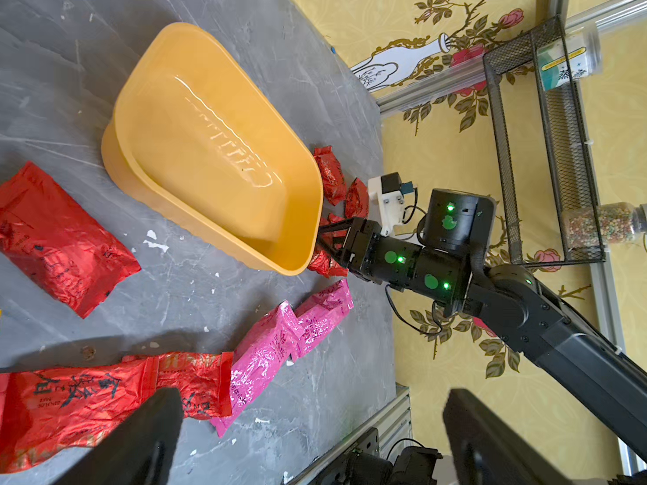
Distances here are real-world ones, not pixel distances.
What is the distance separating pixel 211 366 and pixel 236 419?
9.7cm

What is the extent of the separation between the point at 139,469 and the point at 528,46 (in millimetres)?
885

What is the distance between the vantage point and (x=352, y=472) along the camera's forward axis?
477mm

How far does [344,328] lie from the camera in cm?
54.8

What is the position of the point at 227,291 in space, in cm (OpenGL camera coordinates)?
(-11.2, -5.3, -33.7)

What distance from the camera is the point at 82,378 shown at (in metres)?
0.195

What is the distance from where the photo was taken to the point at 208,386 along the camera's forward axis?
264 millimetres

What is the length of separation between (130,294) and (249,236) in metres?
0.148

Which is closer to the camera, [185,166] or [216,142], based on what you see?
[185,166]

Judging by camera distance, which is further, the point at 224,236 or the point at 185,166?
the point at 185,166

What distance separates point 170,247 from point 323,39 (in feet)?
1.756

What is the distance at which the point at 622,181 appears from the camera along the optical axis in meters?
0.598

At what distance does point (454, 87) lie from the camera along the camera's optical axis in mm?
781

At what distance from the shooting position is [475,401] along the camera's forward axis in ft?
0.281

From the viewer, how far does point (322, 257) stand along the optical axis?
0.458 m

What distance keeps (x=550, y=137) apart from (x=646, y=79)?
21.6 centimetres

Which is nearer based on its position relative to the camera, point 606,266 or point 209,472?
point 209,472

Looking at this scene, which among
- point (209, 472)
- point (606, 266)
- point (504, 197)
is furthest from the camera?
point (504, 197)

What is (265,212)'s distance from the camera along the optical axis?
0.396m

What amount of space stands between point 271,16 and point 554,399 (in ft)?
2.807

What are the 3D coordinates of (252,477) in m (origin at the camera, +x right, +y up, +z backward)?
(-0.083, -0.255, -0.340)

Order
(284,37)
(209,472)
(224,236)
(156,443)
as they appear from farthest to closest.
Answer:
(284,37) > (209,472) > (224,236) > (156,443)

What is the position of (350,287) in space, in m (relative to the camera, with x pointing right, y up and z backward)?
(0.052, -0.082, -0.583)
